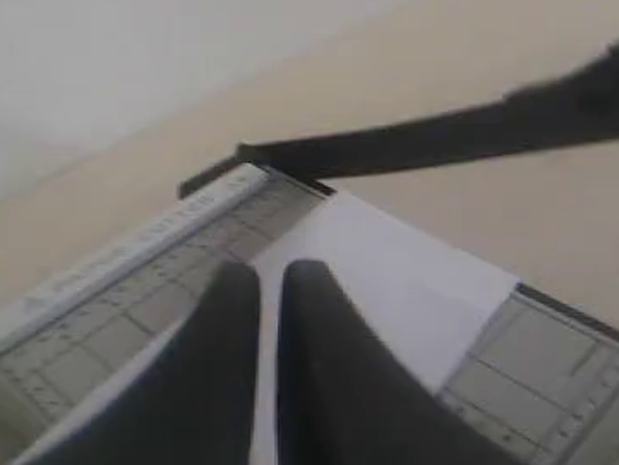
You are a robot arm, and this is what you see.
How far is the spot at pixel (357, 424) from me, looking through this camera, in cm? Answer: 7.6 cm
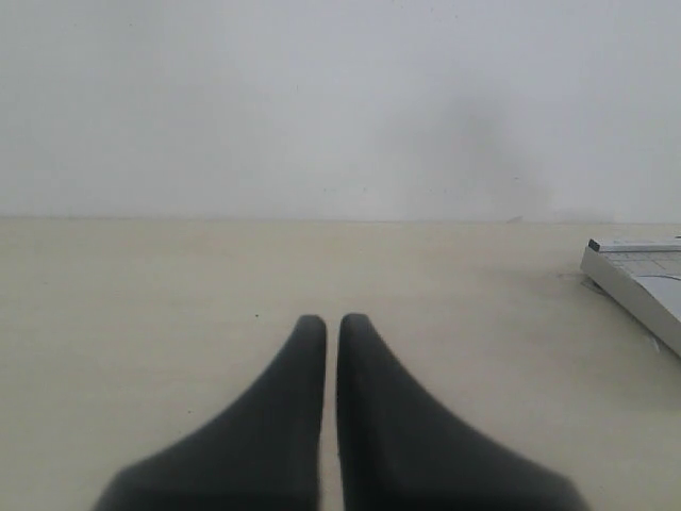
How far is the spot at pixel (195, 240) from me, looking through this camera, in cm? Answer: 64.4 cm
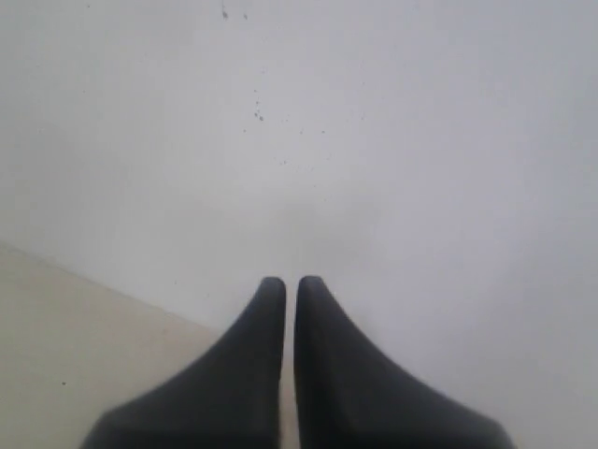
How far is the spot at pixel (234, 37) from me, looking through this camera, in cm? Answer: 58.8 cm
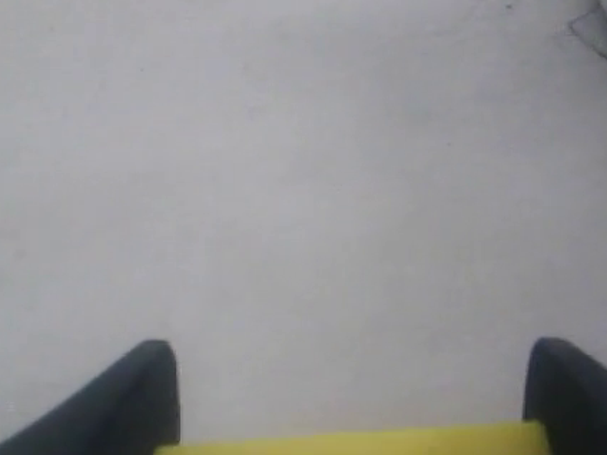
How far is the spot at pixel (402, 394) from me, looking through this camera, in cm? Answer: 17.8 cm
